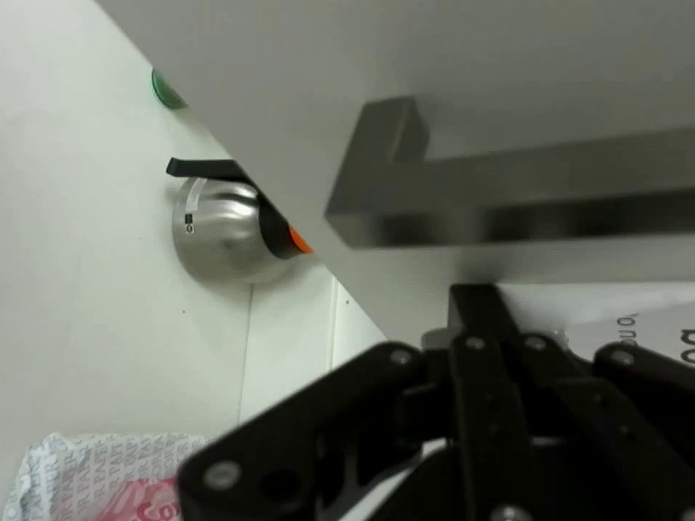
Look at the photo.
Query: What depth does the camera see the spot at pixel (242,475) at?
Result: 3.4 inches
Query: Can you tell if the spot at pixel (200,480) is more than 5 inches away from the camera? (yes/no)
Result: No
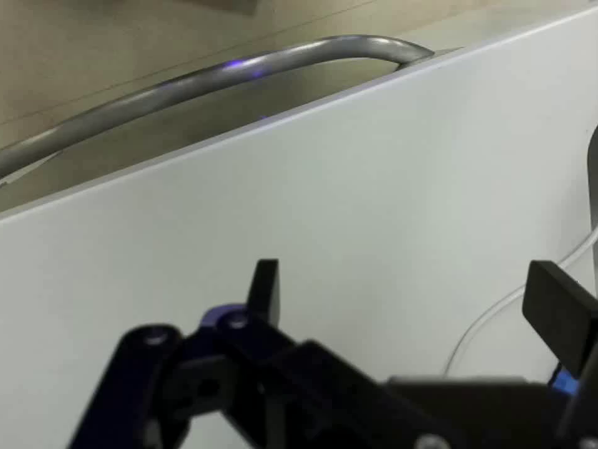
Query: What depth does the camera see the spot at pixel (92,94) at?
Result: 45.4 inches
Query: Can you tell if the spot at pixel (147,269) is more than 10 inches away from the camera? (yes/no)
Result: Yes
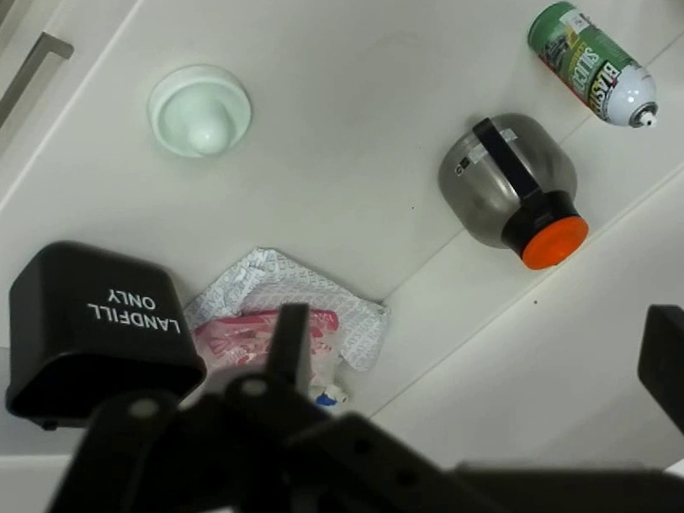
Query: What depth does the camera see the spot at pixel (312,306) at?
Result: 36.4 inches
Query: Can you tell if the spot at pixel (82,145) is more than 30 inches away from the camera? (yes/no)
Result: No
